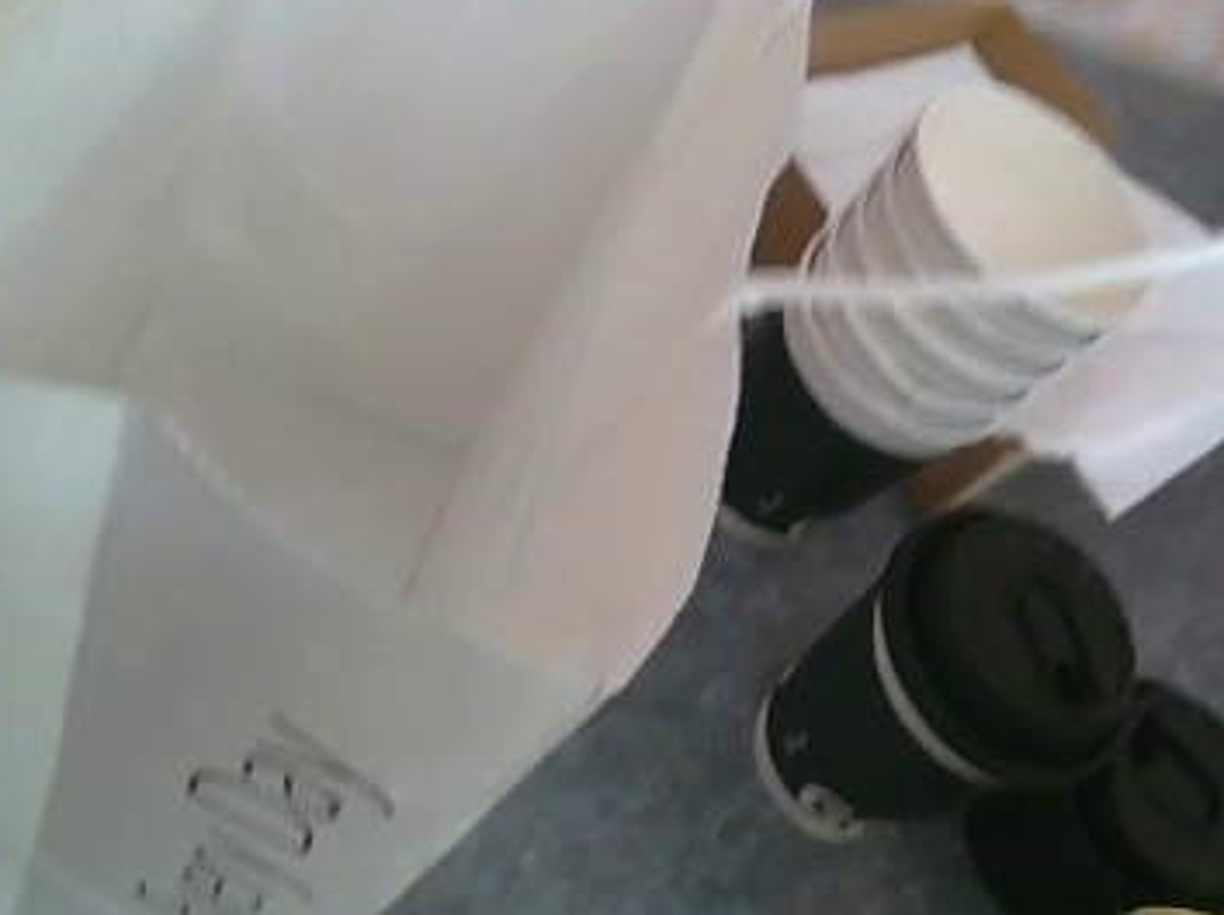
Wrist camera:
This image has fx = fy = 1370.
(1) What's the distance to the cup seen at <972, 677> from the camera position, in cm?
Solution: about 38 centimetres
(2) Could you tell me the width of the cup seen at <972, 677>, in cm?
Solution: about 8 centimetres
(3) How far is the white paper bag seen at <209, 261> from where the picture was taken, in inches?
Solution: about 16 inches
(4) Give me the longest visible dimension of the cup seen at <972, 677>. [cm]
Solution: about 12 centimetres
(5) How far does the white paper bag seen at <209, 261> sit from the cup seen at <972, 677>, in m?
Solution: about 0.26 metres
